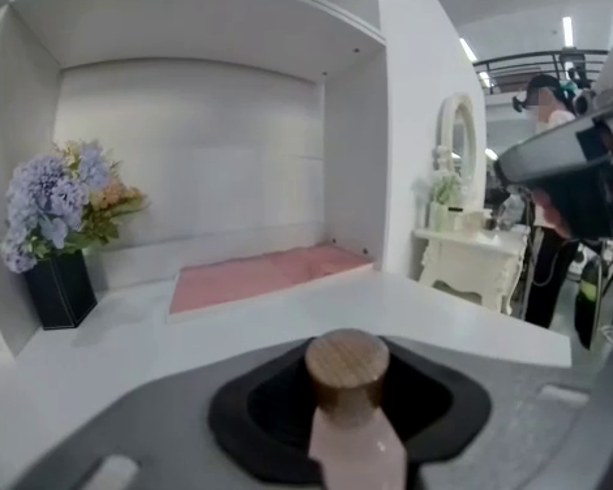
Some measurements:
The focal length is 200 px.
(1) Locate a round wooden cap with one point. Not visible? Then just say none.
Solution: [347, 366]
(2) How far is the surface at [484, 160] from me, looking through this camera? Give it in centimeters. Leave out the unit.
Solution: 128.4
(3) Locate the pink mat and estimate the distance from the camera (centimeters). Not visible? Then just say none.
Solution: [258, 275], 38.6 centimeters
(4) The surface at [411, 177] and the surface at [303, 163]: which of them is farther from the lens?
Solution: surface at [411, 177]
